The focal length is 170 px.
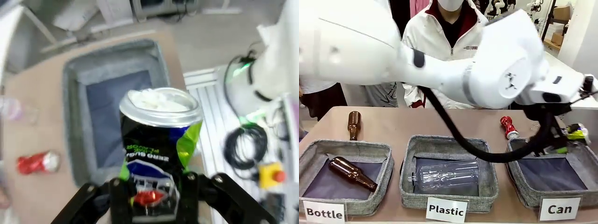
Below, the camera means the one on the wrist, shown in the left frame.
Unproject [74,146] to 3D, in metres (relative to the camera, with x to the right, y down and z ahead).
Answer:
(-0.154, 0.067, 0.321)

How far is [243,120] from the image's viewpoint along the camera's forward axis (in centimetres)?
47.9

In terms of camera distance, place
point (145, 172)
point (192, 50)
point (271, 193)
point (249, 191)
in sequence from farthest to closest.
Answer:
1. point (192, 50)
2. point (249, 191)
3. point (271, 193)
4. point (145, 172)

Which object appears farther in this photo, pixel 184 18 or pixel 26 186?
pixel 184 18

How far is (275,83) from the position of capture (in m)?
0.29

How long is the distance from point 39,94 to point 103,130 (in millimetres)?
241

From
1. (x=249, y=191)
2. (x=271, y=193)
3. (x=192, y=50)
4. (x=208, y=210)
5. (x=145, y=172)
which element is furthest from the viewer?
(x=192, y=50)

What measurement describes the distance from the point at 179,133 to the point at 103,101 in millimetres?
324

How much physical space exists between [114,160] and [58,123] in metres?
0.18

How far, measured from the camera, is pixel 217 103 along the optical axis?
522 mm

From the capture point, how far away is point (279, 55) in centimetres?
24.3

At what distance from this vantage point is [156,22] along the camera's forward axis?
1510 millimetres

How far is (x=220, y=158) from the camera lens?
0.48m

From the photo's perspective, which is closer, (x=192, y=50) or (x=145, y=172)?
(x=145, y=172)

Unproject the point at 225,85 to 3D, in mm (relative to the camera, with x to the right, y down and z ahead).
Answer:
(249, -95, 518)

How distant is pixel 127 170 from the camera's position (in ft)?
0.35

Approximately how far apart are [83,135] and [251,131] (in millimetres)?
488

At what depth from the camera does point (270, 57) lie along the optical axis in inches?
10.85

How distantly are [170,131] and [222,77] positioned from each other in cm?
51.4

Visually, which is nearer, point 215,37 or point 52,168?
point 52,168

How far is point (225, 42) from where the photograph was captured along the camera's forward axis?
141.6 cm

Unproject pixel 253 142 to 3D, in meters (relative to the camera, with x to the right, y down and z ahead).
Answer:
(0.337, 0.091, 0.475)

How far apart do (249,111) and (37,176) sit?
631 mm
